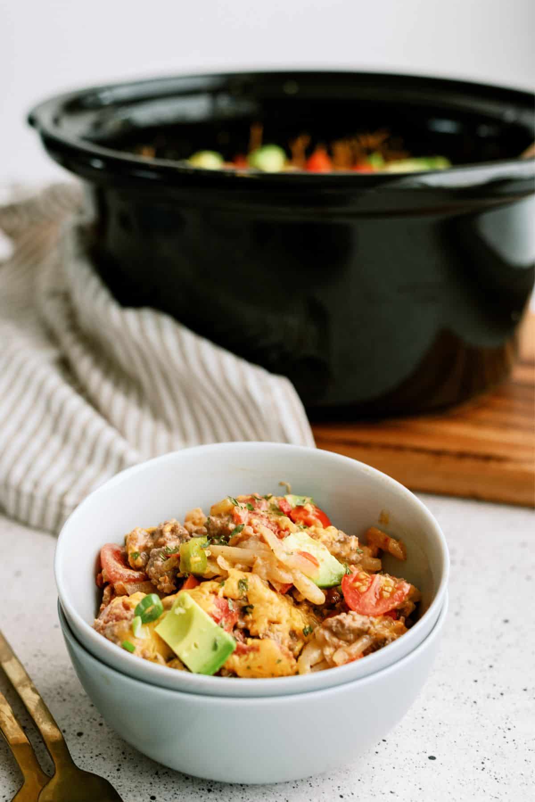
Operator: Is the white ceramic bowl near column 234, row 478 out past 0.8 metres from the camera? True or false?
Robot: false
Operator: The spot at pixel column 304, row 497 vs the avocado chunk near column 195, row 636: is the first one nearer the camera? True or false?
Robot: false
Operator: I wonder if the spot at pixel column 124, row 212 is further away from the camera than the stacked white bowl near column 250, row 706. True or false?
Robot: true
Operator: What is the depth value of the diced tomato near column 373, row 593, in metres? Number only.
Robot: 0.520
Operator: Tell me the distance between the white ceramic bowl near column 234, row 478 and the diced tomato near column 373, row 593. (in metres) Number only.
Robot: 0.100
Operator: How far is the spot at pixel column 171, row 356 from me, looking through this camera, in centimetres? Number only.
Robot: 75.8
